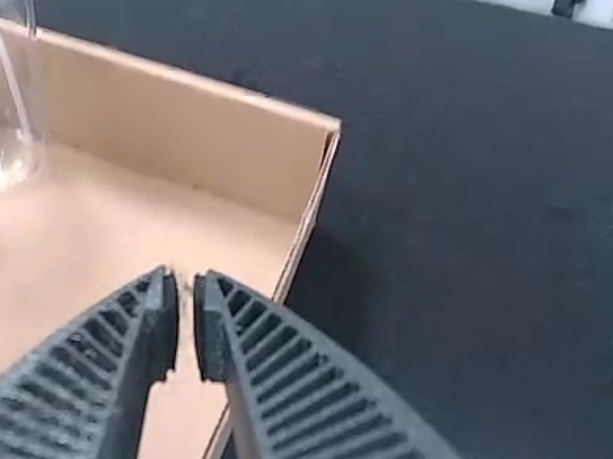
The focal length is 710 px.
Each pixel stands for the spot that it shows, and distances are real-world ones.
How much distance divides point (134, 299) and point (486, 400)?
0.510 ft

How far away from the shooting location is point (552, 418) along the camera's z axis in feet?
0.80

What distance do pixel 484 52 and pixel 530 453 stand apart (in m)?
0.23

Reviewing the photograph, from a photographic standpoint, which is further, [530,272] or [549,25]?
[549,25]

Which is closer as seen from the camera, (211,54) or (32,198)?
(32,198)

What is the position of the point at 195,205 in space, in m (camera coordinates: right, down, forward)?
(-0.044, -0.009, 0.281)

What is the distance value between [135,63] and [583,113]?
0.745ft

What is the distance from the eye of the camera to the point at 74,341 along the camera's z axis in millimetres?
109

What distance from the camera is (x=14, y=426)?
9.1cm

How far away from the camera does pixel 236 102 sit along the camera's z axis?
254 millimetres

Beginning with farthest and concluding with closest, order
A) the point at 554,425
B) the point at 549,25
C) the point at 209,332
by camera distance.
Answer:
the point at 549,25 > the point at 554,425 > the point at 209,332

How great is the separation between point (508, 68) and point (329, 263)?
17.7cm

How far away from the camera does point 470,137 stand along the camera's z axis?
1.108 feet

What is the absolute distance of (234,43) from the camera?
362mm

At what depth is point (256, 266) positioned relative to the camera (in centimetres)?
26.6

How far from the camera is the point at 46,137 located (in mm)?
281

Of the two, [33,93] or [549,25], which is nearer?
[33,93]

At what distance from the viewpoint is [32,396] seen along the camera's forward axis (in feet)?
0.32

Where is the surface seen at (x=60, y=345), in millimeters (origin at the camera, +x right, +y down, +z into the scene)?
(-37, 17, 106)

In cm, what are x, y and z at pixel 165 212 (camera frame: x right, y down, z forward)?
(-5.5, -0.6, 27.5)

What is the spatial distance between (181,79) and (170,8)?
0.14m

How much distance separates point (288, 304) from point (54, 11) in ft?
0.70

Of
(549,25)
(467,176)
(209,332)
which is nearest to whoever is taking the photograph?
(209,332)
